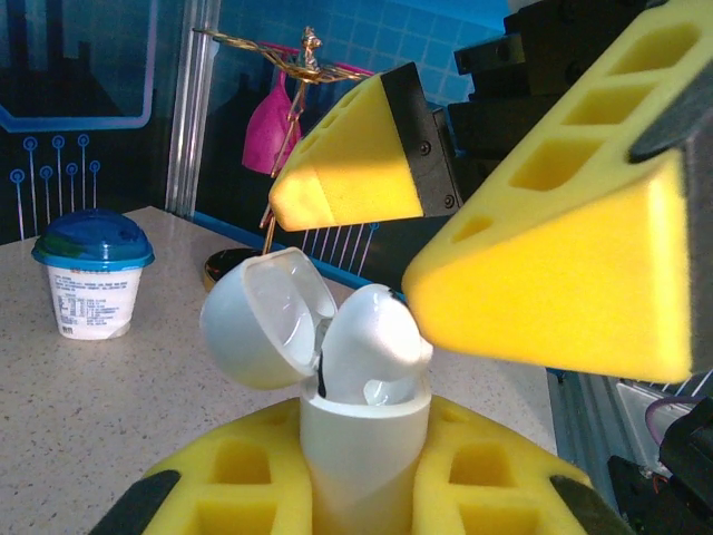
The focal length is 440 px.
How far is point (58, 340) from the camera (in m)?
0.421
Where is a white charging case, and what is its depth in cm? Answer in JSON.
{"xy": [362, 440], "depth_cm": 6.0}
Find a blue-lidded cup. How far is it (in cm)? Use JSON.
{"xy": [93, 274], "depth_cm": 39.2}
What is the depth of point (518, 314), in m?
0.062
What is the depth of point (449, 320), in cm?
6.7
